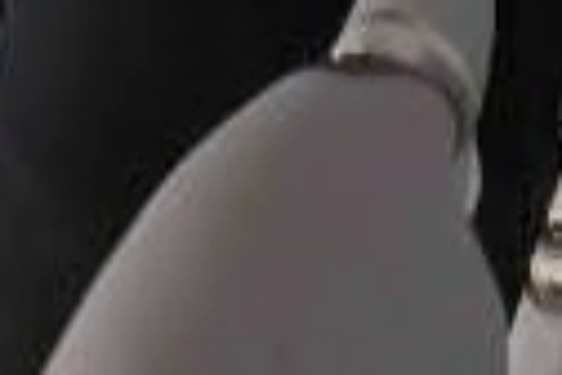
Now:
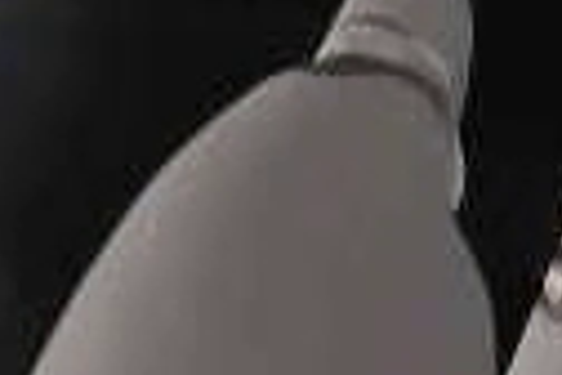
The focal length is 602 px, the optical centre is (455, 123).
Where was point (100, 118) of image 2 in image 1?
[147, 47]
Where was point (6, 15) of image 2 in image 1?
out of view
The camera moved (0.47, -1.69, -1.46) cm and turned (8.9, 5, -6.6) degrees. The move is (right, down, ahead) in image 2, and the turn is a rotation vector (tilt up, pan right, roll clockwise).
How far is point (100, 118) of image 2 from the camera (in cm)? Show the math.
Same point in image 1: (147, 47)
Lens distortion: too large to triangulate
Estimated depth ≈ 88.5 cm
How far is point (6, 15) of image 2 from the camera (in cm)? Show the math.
Same point in image 1: out of view, so can't triangulate
Estimated depth ≈ 110.1 cm
